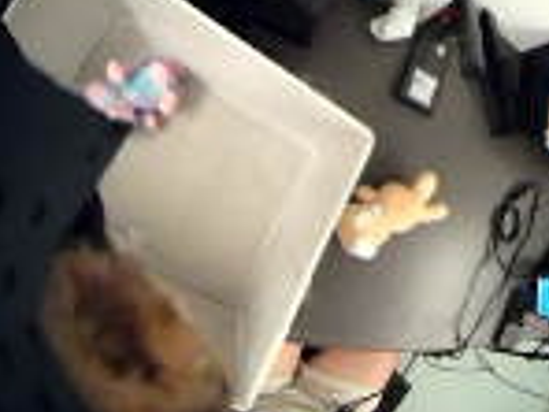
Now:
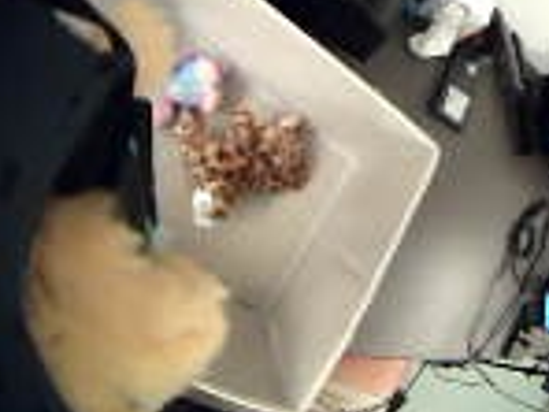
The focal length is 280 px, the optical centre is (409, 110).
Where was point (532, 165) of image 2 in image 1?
[513, 146]
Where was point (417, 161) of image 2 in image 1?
[355, 152]
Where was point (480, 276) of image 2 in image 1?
[463, 263]
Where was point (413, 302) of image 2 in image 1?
[392, 293]
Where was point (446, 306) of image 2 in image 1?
[428, 295]
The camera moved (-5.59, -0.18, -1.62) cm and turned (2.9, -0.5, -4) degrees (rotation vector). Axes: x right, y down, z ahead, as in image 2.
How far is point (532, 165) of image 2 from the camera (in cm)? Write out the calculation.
In image 1: (513, 146)
Lens distortion: too large to triangulate
Depth ≈ 64.5 cm
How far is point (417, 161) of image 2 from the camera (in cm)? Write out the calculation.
In image 1: (355, 152)
Lens distortion: small
Without the rotation = (355, 152) rotated by (-2.9, 0.5, 4) degrees = (354, 163)
Parallax in x = 354 − 417 = -63 px
Pixels from centre = 354 − 409 = -55 px
Depth = (focal length × move right − pixels from centre × move ahead) / parallax = (280 × (-5.59) − (-55) × (-1.62)) / (-63) = (-1565.2 − 89.1) / (-63) = -1654.3 / (-63) = 26.3 cm
